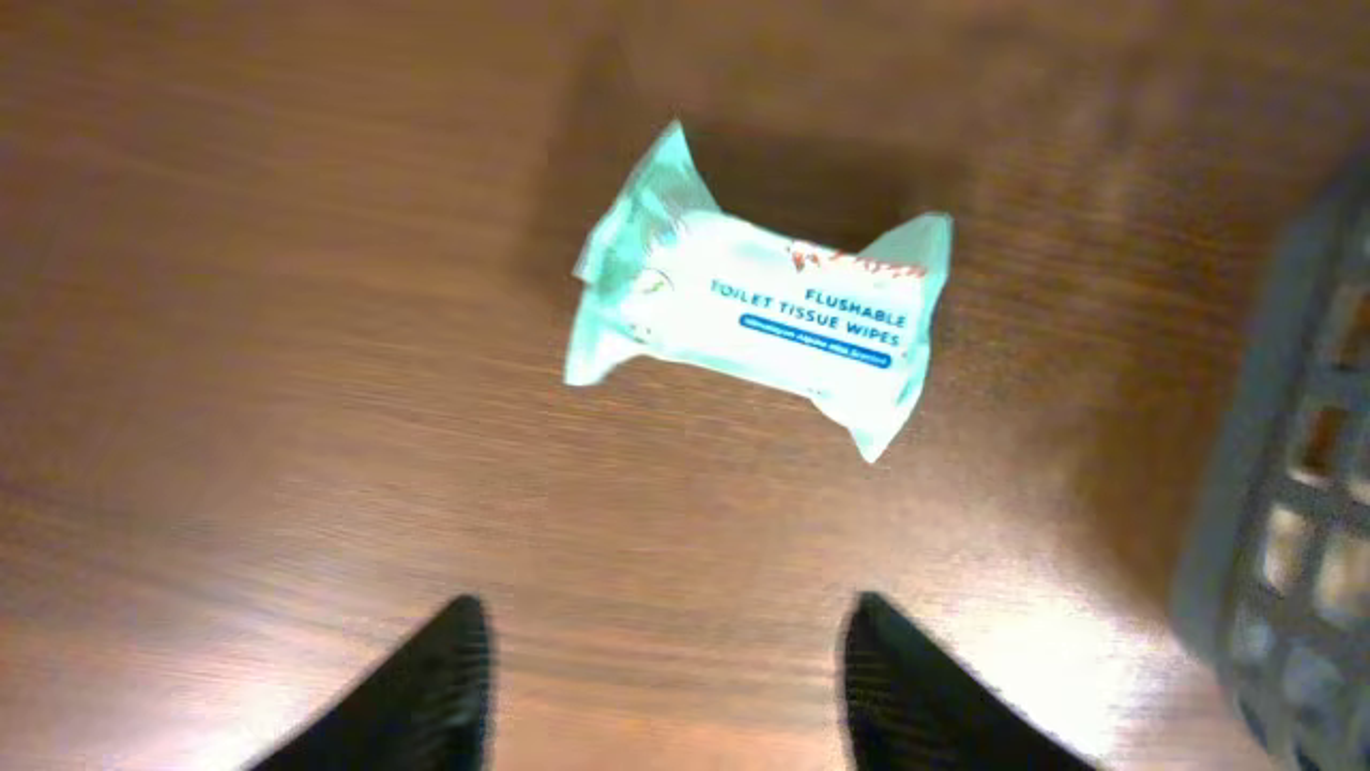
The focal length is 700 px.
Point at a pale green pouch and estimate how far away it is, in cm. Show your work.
Location: (750, 303)
Edge pixels: (588, 244), (928, 332)
Apparent size = √((928 - 588)² + (332 - 244)²) = 351 px
Real size ≈ 10.6 cm
Depth = focal length · real size / apparent size = 700 · 10.6 / 351 = 21.1 cm
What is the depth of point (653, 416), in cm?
25.1
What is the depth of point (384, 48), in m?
0.227
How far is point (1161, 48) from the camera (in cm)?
23.7
